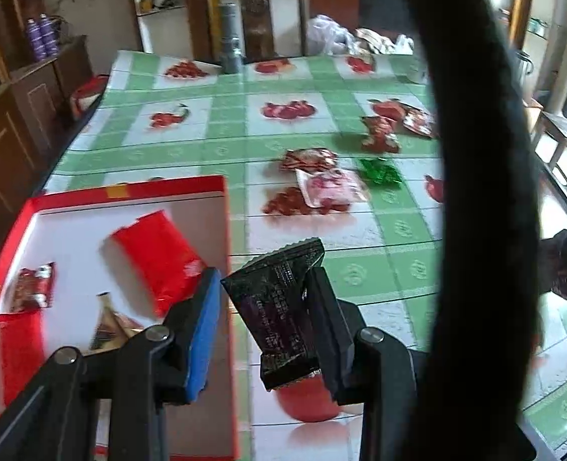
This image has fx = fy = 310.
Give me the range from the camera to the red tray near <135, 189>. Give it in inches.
About 12.1 in
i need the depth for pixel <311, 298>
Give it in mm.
About 109 mm
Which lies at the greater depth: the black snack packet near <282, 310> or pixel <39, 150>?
Pixel <39, 150>
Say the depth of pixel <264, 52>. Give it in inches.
About 41.5 in
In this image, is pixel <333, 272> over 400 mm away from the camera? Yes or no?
No
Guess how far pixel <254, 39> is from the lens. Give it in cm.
About 100.7 cm
